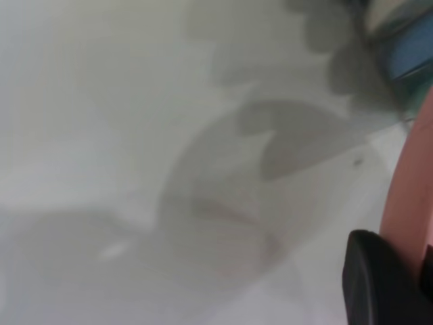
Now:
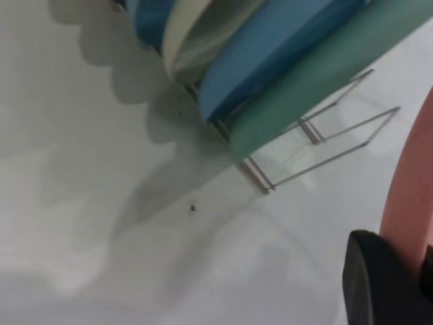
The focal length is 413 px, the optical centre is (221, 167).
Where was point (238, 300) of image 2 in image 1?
hidden
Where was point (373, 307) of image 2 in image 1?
on the gripper
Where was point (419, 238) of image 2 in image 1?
on the gripper
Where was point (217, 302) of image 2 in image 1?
hidden
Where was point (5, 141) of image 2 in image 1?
[210, 91]
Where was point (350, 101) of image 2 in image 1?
out of view
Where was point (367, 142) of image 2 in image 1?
out of view
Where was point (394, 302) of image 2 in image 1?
on the gripper
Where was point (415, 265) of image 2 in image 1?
on the gripper
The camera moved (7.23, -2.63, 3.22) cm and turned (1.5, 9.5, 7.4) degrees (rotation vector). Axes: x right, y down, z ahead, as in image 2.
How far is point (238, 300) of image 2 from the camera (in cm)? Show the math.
Same point in image 1: hidden, so can't triangulate
Estimated depth ≈ 31.7 cm
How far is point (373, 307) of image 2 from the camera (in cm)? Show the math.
Same point in image 1: it moves with the camera, so can't triangulate
Estimated depth ≈ 9.2 cm
